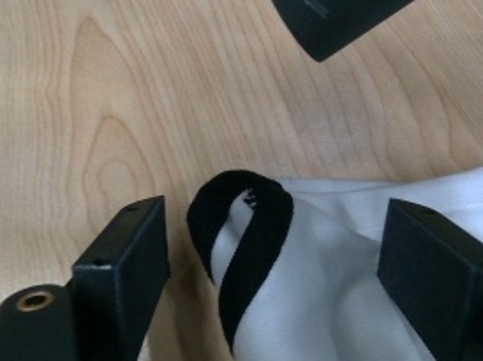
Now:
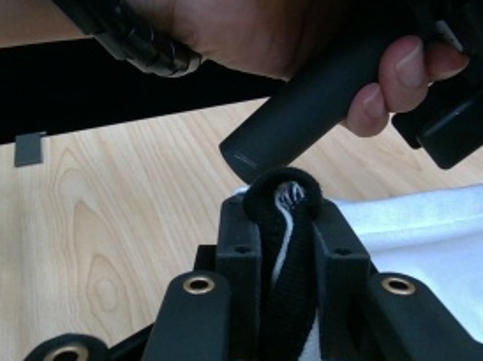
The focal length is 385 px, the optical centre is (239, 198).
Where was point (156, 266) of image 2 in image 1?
[211, 149]
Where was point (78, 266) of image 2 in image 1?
[73, 132]
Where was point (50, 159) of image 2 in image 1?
out of view
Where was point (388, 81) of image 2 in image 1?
out of view
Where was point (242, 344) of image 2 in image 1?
on the gripper
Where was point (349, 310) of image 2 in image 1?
on the gripper
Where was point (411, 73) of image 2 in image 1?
out of view
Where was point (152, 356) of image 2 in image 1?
on the gripper
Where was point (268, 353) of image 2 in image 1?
moved
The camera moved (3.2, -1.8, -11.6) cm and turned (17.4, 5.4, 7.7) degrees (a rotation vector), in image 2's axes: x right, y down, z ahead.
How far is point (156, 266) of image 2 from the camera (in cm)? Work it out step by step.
In image 1: (211, 149)
Lens distortion: small
Corrected for the turn = (211, 149) rotated by (-17.4, -5.4, -7.7) degrees = (175, 274)
Parallax in x = 175 − 156 = 19 px
Pixels from centre = 175 − 239 = -64 px
Depth = (focal length × move right − pixels from centre × move ahead) ÷ parallax = (385 × 3.2 − (-64) × (-11.6)) ÷ 19 = (1232 − 742.4) ÷ 19 = 489.6 ÷ 19 = 25.8 cm
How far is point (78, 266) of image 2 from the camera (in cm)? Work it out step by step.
In image 1: (73, 132)
Lens distortion: small
Corrected for the turn = (73, 132) rotated by (-17.4, -5.4, -7.7) degrees = (28, 276)
Parallax in x = 28 − 78 = -50 px
Pixels from centre = 28 − 239 = -211 px
Depth = (focal length × move right − pixels from centre × move ahead) ÷ parallax = (385 × 3.2 − (-211) × (-11.6)) ÷ (-50) = (1232 − 2447.6) ÷ (-50) = -1215.6 ÷ (-50) = 24.3 cm
